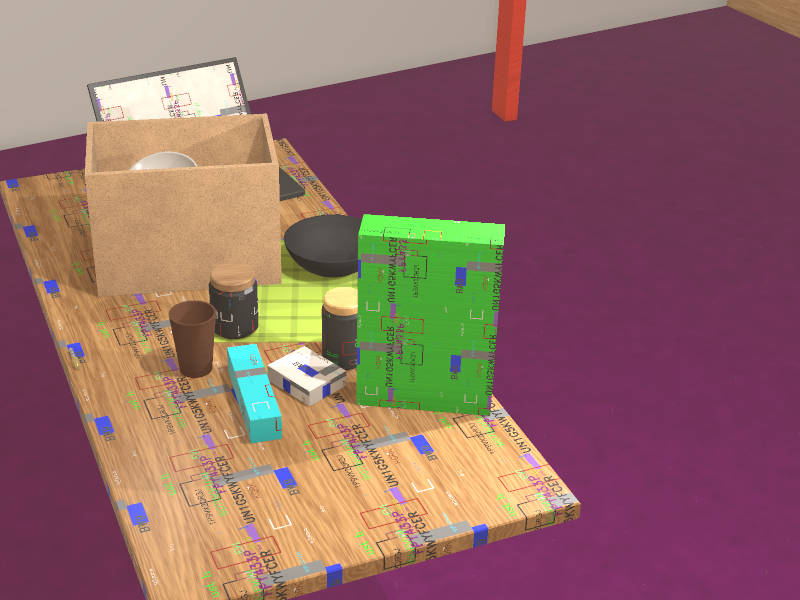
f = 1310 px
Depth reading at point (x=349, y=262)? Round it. approx. 215 centimeters
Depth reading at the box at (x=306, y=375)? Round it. approx. 192 centimeters
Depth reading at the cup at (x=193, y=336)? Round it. approx. 191 centimeters
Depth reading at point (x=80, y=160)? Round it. approx. 430 centimeters
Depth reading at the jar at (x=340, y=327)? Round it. approx. 194 centimeters
